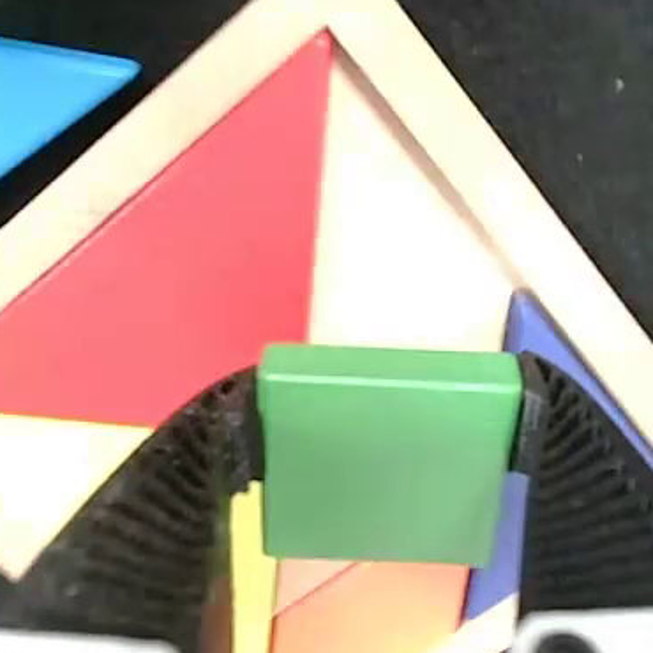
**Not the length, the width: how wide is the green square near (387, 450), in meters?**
About 0.038 m, judging by the image.

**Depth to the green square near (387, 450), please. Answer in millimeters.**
The camera is 123 mm from the green square near (387, 450).

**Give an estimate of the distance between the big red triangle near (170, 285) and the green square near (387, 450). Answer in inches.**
My estimate is 1.8 in.

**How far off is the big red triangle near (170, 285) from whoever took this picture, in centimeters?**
Depth: 13.7 cm.

